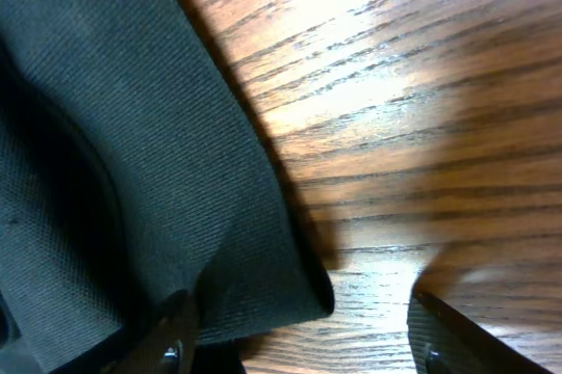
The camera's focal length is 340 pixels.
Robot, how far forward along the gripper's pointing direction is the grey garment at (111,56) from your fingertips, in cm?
1.7 centimetres

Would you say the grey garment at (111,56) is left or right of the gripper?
Left

